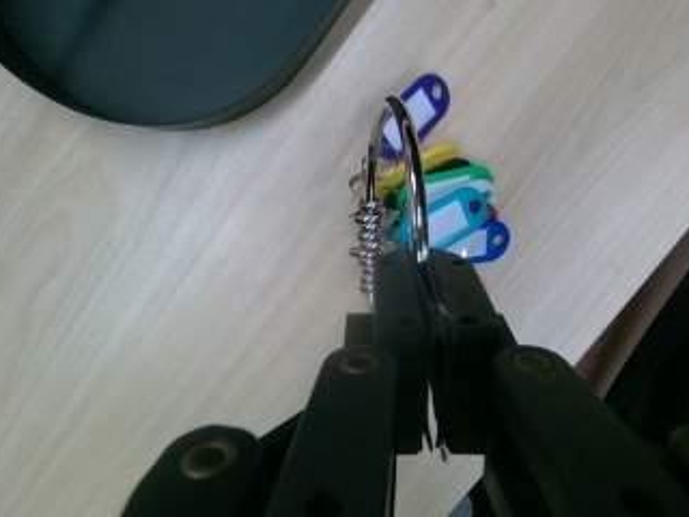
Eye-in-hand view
In the actual world, point (280, 227) is how far from point (582, 134)?
[A] 100 millimeters
[B] 154 millimeters
B
In the actual world, point (313, 145) is how far from point (362, 121)?
[A] 13 millimeters
[B] 26 millimeters
B
In the actual world, point (306, 100) is how far from point (220, 52)?
[A] 43 millimeters
[B] 92 millimeters
[C] 197 millimeters
A
Check whether the distance from the camera to point (313, 145) is below 400 millimeters.
[A] No
[B] Yes
B
What's the distance from my viewpoint to point (582, 134)?
[A] 112 millimeters
[B] 222 millimeters
B
Estimate depth: point (220, 52).
[A] 390 millimeters
[B] 215 millimeters
[C] 710 millimeters
B
